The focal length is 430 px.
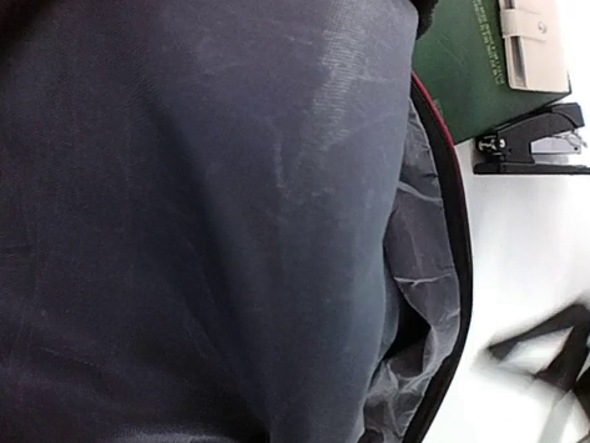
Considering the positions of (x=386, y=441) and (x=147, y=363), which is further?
(x=386, y=441)

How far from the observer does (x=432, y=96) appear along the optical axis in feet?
0.883

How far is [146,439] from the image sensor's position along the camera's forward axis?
9.2 cm

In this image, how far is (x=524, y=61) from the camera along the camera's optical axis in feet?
0.926

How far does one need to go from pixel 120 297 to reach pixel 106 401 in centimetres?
2.8

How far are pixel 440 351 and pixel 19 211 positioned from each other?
0.229m

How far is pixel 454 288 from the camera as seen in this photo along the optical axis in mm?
239

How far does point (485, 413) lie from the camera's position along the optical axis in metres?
0.367

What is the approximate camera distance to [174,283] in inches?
3.76

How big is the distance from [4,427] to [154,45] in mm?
104

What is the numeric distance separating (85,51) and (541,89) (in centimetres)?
33.0

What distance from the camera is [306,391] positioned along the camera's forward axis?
0.242 ft

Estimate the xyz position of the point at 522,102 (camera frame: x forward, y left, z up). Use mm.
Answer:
(308, -187, 98)

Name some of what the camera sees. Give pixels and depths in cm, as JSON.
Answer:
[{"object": "small beige wallet", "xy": [531, 21], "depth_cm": 27.7}, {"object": "black stapler", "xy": [534, 142], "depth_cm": 30.5}, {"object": "green notebook", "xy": [465, 59], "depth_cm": 27.8}]

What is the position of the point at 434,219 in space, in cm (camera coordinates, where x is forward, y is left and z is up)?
(24.1, -8.2, 0.2)

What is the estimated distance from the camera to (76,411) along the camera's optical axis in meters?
0.092

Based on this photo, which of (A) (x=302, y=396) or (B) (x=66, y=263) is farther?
(B) (x=66, y=263)

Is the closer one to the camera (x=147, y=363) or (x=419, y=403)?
(x=147, y=363)
